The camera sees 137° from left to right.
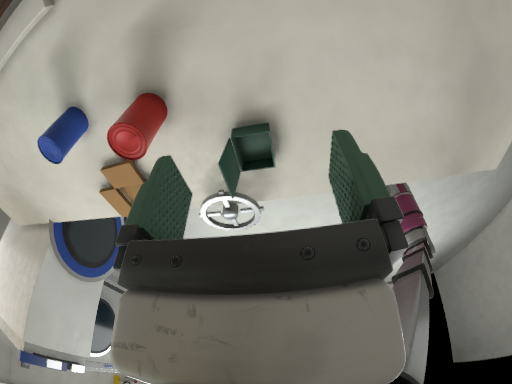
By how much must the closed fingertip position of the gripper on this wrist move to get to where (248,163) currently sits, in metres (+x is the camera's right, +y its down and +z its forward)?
(-0.016, -0.051, 0.376)

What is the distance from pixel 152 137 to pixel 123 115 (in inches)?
2.70

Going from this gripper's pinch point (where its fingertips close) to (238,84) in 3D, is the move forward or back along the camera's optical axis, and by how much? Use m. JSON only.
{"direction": "forward", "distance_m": 0.238}

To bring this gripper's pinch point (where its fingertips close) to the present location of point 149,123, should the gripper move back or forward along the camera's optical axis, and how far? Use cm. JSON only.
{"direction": "forward", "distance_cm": 20.0}

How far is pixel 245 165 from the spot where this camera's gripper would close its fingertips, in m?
0.38

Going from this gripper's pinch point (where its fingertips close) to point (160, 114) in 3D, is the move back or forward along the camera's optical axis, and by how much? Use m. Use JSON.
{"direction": "forward", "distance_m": 0.239}

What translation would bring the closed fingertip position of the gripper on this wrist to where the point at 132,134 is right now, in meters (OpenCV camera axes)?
(-0.205, -0.080, 0.179)

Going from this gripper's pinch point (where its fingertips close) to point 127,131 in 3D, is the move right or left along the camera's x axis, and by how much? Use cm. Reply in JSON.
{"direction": "left", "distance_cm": 21.2}

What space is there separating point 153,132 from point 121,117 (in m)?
0.07

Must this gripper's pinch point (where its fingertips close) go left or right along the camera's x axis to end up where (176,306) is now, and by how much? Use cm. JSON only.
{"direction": "left", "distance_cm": 2.2}

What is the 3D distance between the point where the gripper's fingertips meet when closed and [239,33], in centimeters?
30.0

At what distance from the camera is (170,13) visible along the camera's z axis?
253mm

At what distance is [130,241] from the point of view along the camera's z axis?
0.07m

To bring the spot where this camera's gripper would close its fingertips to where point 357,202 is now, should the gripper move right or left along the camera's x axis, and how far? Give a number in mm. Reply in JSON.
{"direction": "right", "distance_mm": 45}

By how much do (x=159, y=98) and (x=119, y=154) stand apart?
0.14 m

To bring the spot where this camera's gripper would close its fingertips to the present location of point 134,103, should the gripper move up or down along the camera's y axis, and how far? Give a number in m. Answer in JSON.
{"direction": "up", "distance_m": 0.150}

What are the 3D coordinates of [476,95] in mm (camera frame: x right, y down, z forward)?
(593, -260, 313)

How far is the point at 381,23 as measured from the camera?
25.5cm

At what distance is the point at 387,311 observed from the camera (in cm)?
4.4

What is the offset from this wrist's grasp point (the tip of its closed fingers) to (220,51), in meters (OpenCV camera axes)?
(-0.060, -0.229, 0.187)
